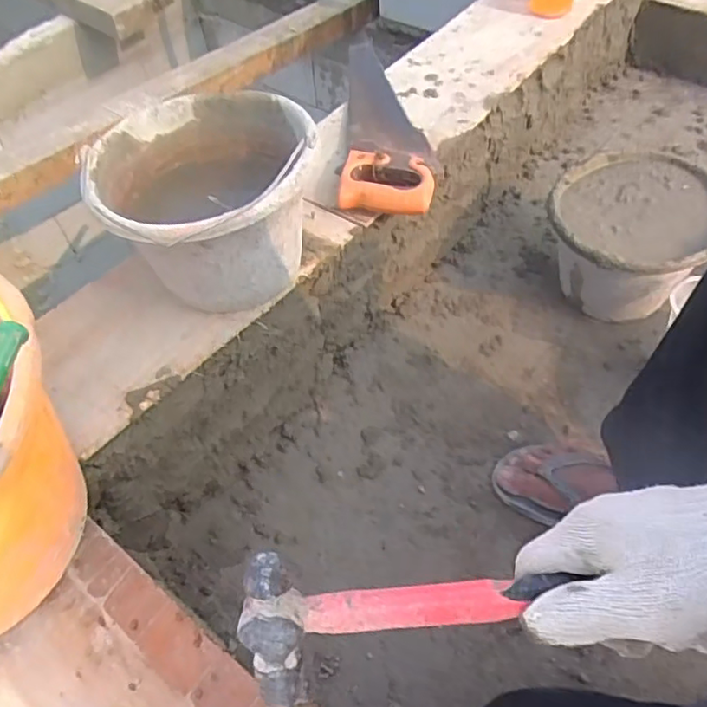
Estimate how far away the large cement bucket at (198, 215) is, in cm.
66.3
